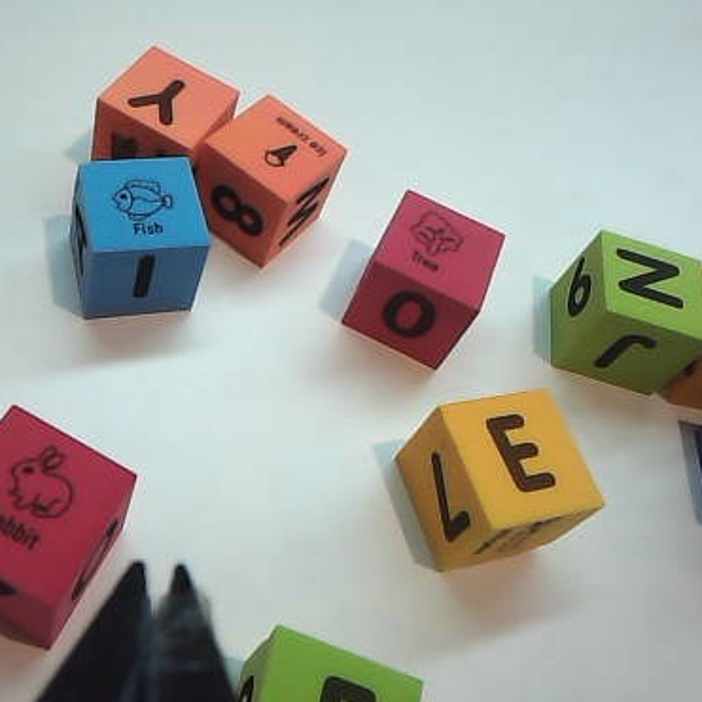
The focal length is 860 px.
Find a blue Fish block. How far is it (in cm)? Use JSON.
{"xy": [140, 241], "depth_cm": 35.1}
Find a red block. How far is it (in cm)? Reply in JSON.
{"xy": [19, 534], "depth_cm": 27.2}
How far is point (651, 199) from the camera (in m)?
0.514
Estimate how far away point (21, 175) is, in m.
0.425
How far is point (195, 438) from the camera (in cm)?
35.9
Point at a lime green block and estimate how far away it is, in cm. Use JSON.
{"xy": [629, 307], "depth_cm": 38.6}
